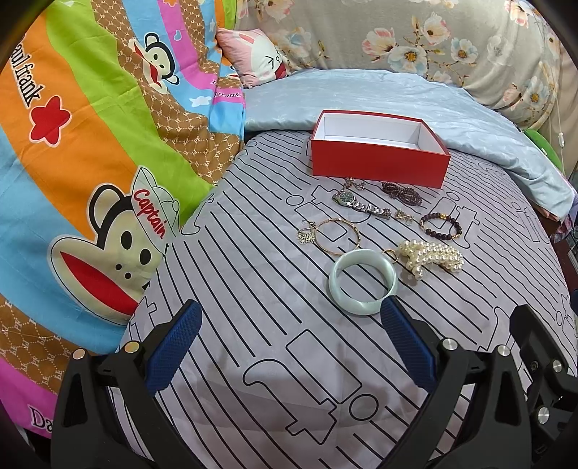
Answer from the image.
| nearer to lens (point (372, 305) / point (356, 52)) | Point (372, 305). |
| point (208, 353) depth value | 185 millimetres. |
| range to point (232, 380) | 166 millimetres. |
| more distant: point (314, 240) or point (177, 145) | Point (177, 145). |
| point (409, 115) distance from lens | 475 millimetres. |
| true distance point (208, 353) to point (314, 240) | 177 millimetres. |
